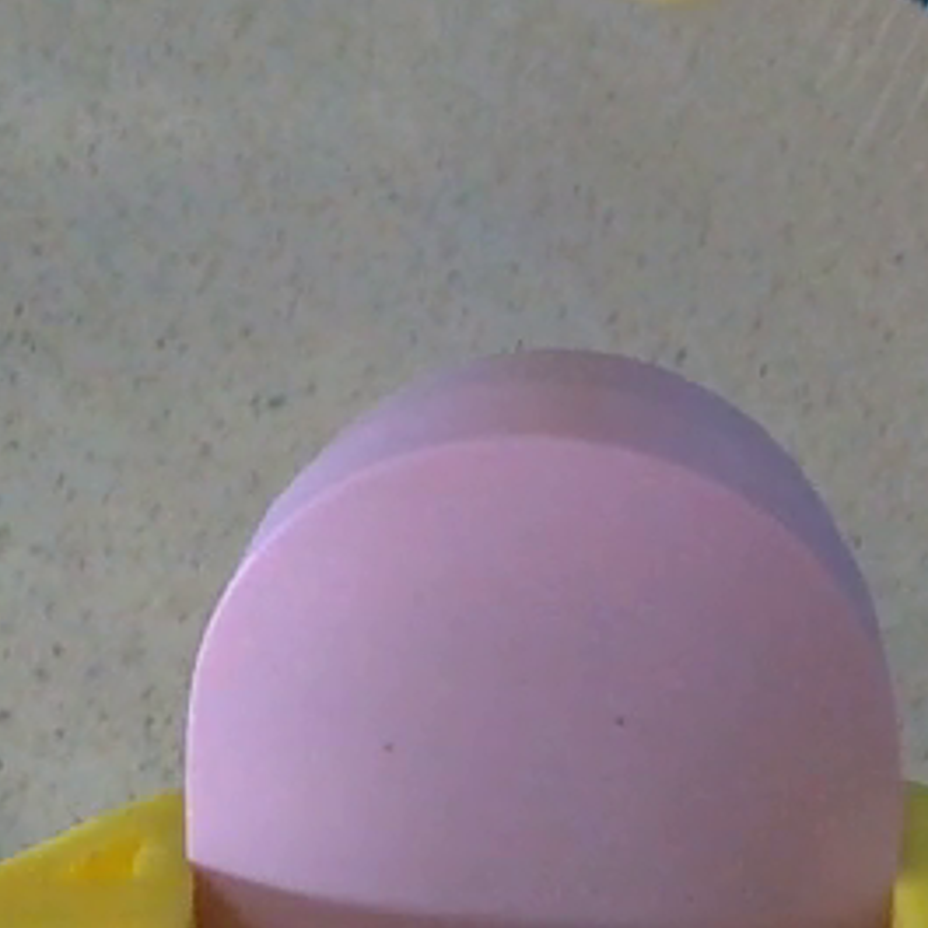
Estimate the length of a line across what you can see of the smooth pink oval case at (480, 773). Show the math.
Actual size: about 3.8 cm
Edges: (187, 773), (898, 773)
Size in pixels = 898 - 187 = 711 px
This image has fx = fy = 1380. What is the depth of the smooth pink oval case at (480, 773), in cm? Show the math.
Depth = focal length * actual size / size in pixels = 1380 * 3.8 / 711 = 7.4 cm
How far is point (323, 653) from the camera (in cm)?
7.2
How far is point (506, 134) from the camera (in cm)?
53.3
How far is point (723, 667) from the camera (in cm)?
7.0
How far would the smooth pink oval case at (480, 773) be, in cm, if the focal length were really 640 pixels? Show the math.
Depth = focal length * actual size / size in pixels = 640 * 3.8 / 711 = 3.4 cm
